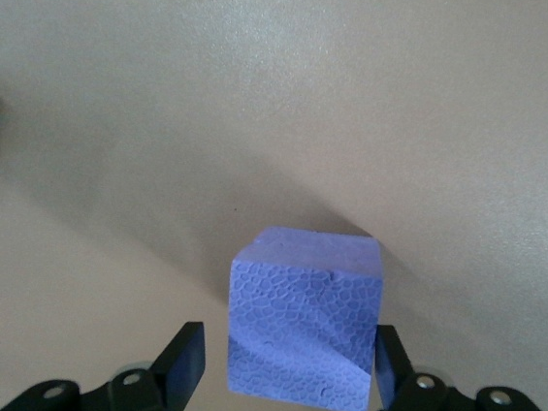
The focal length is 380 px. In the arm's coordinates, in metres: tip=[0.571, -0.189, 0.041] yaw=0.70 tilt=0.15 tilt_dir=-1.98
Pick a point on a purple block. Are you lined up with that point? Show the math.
Purple block: at (303, 318)
Going straight down, the gripper lands at: (289, 350)
Offset right in the picture ~ 0.008 m
Offset up in the picture ~ 0.022 m
Picture right, in the arm's axes = (cos(yaw), sin(yaw)) = (cos(0.70), sin(0.70)) = (0.765, 0.644)
Picture up, in the arm's axes = (-sin(yaw), cos(yaw)) = (-0.644, 0.765)
Move = offset right * picture right + offset up * picture up = 0.008 * (0.765, 0.644) + 0.022 * (-0.644, 0.765) = (-0.008, 0.022) m
Target = tip + move = (0.571, -0.189) + (-0.008, 0.022) = (0.563, -0.167) m
Length of the move = sqrt((-0.008)**2 + 0.022**2) = 0.023 m
Lined up (within 0.02 m)? 0.023 >= 0.02, so no
